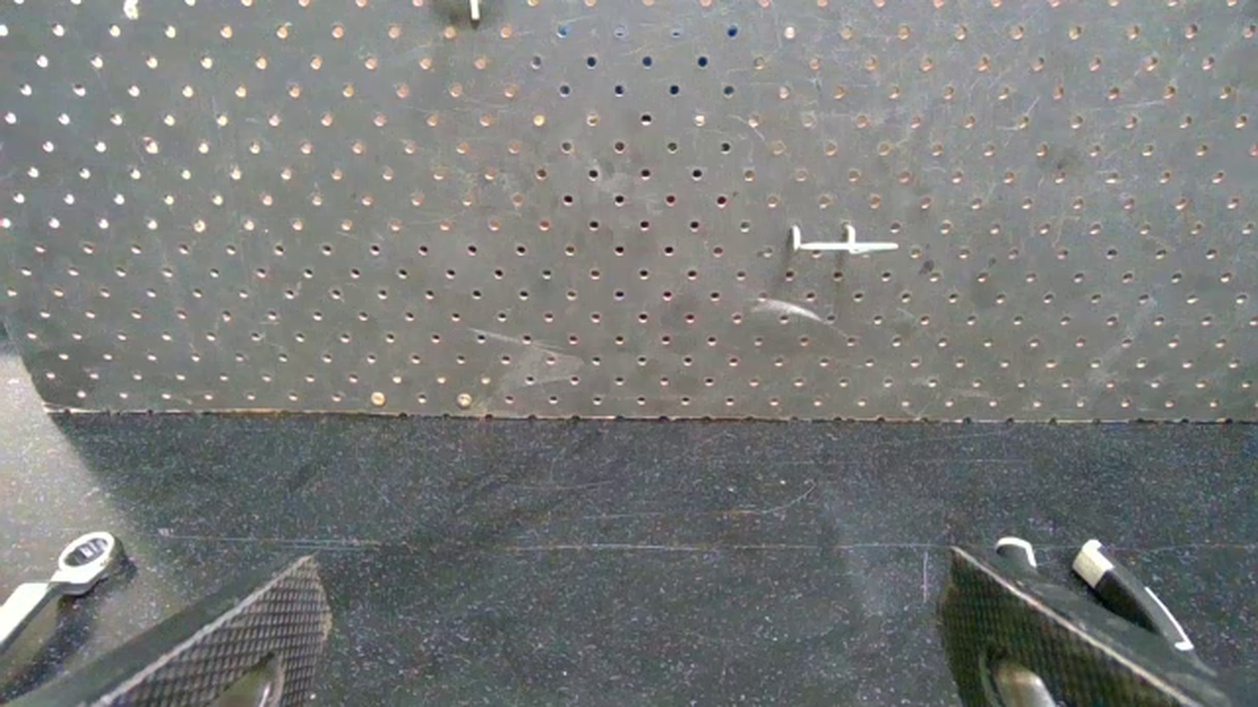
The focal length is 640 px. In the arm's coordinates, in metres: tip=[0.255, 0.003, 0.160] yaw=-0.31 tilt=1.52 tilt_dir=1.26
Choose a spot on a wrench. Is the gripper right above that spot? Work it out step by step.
Wrench: at (89, 560)
Going straight down, the gripper lands: below the image
Gap right in the image: about -0.244 m
Gap up in the image: about 0.120 m
Image right, in the arm's axes = (cos(yaw), sin(yaw)) = (cos(-0.31), sin(-0.31)) = (0.952, -0.305)
Image up, in the arm's axes = (-sin(yaw), cos(yaw)) = (0.305, 0.952)
Move = gap right * image right + gap up * image up = -0.244 * (0.952, -0.305) + 0.120 * (0.305, 0.952) = (-0.196, 0.189) m
Goal = tip + move = (0.255, 0.003) + (-0.196, 0.189) = (0.059, 0.192) m
Distance to move = sqrt((-0.196)^2 + 0.189^2) = 0.272 m
Lined up (within 0.02 m)? 0.272 >= 0.02, so no
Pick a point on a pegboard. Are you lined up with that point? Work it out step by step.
Pegboard: at (368, 205)
Going straight down, the gripper lands: below the image
Gap right in the image: about -0.143 m
Gap up in the image: about 0.247 m
Image right, in the arm's axes = (cos(yaw), sin(yaw)) = (cos(-0.31), sin(-0.31)) = (0.952, -0.305)
Image up, in the arm's axes = (-sin(yaw), cos(yaw)) = (0.305, 0.952)
Move = gap right * image right + gap up * image up = -0.143 * (0.952, -0.305) + 0.247 * (0.305, 0.952) = (-0.061, 0.279) m
Goal = tip + move = (0.255, 0.003) + (-0.061, 0.279) = (0.194, 0.282) m
Distance to move = sqrt((-0.061)^2 + 0.279^2) = 0.286 m
Lined up (within 0.02 m)? 0.286 >= 0.02, so no
